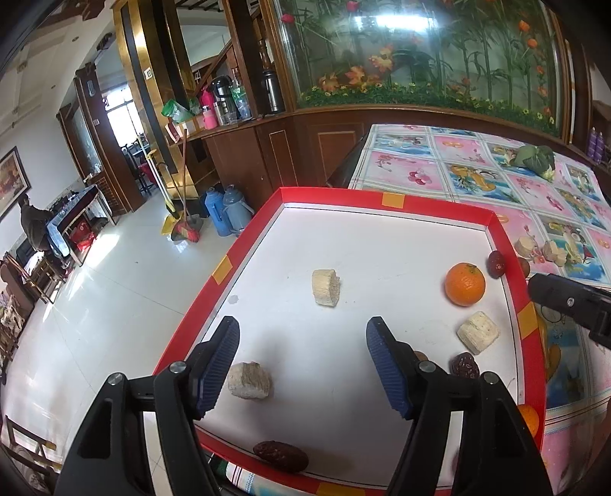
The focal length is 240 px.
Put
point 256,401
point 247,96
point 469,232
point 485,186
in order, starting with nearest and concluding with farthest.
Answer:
point 256,401 → point 469,232 → point 485,186 → point 247,96

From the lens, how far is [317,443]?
0.11 metres

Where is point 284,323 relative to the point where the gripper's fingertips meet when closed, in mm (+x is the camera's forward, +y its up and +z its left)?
(44, -15, 14)

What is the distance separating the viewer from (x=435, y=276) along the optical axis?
0.18 metres

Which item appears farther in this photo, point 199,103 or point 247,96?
point 199,103

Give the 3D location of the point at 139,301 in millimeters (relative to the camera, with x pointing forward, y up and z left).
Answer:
(1377, -307, 1177)

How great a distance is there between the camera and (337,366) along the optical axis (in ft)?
0.47

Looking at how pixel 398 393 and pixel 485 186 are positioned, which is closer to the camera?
pixel 398 393

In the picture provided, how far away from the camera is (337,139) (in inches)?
49.43

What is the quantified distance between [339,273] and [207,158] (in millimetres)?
2059

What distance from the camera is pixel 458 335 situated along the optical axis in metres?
0.14

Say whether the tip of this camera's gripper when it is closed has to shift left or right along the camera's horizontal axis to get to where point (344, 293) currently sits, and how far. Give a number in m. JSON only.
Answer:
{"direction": "right", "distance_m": 0.034}

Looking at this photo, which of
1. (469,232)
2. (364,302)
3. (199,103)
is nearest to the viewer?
(364,302)

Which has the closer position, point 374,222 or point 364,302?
point 364,302

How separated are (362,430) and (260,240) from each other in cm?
20.2

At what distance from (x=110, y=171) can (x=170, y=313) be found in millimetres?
2715

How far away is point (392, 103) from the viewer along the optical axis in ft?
3.37

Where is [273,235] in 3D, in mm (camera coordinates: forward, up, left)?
(254, 24, 32)

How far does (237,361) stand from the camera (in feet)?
0.51

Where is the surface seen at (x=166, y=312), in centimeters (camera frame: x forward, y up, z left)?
(126.1, -33.4, 84.6)

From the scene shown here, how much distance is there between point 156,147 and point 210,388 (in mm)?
2242

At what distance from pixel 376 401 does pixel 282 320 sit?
92 mm

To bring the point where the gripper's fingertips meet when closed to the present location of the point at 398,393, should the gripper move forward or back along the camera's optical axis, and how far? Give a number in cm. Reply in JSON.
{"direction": "back", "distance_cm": 6.2}

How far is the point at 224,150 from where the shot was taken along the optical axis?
1.39 m

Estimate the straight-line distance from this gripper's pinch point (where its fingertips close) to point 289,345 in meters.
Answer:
0.04

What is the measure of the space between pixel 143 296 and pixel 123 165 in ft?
7.96

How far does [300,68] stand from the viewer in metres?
1.07
